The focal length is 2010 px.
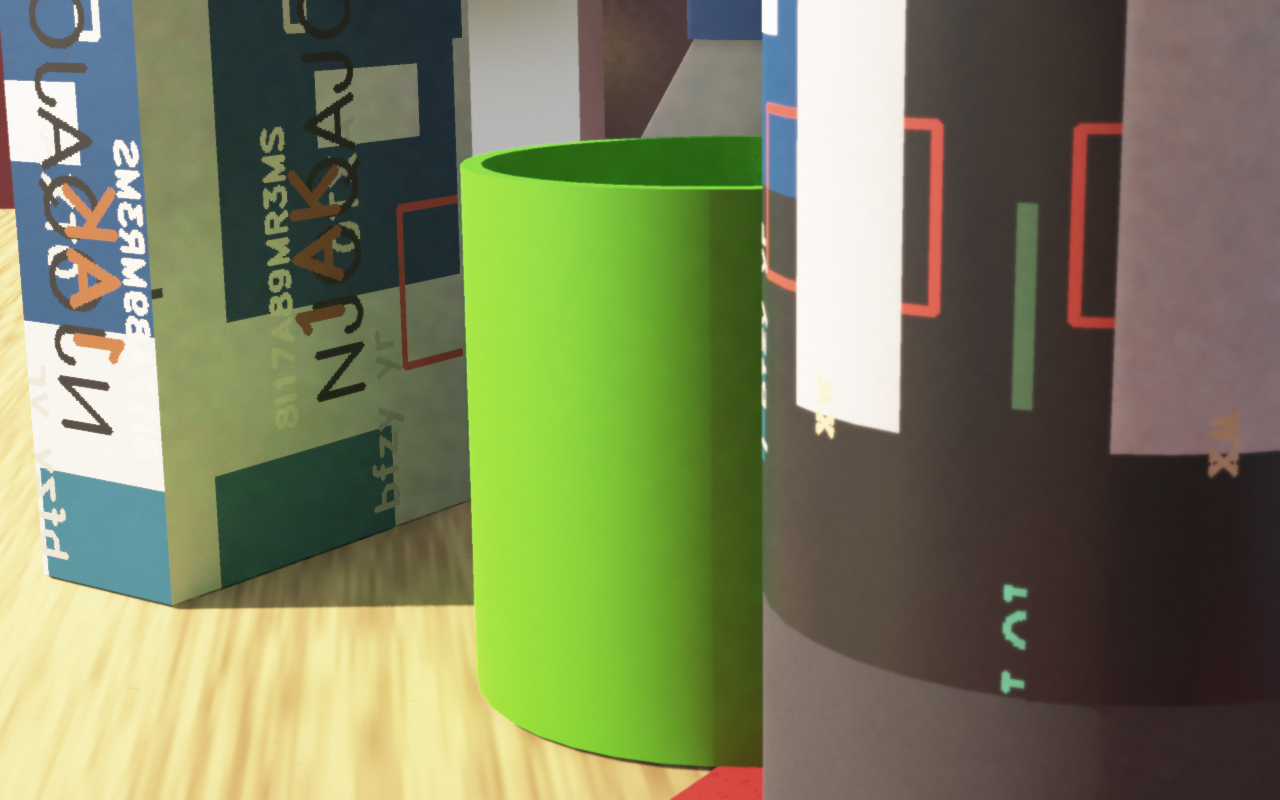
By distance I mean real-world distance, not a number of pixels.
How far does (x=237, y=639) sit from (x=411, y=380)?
3.20 inches

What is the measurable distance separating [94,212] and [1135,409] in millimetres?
218

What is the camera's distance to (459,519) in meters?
0.415

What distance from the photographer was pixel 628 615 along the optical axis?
283 millimetres

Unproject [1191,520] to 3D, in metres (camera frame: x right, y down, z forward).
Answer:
(0.053, 0.012, 0.193)

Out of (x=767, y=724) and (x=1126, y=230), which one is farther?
(x=767, y=724)

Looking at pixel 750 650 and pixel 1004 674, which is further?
pixel 750 650

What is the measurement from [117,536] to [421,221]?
89 millimetres

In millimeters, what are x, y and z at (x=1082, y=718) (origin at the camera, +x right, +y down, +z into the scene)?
(44, 31, 198)

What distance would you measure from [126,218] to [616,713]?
12.9 centimetres

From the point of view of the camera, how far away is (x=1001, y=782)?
0.664 feet

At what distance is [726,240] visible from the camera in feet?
0.882

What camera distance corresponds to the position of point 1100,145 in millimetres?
186

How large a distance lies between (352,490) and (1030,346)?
0.742 feet

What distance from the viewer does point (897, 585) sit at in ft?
0.671

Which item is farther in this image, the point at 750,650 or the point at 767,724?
the point at 750,650

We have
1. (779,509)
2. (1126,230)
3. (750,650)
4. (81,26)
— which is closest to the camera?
(1126,230)

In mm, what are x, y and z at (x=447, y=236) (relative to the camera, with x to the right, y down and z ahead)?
(-39, -34, 412)

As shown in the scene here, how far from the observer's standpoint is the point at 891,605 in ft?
0.675

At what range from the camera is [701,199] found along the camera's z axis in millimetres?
268

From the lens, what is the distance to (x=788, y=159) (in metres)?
0.211

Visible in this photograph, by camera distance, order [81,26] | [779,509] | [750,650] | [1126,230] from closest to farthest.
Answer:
[1126,230] < [779,509] < [750,650] < [81,26]

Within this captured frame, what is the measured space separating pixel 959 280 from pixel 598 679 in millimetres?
113
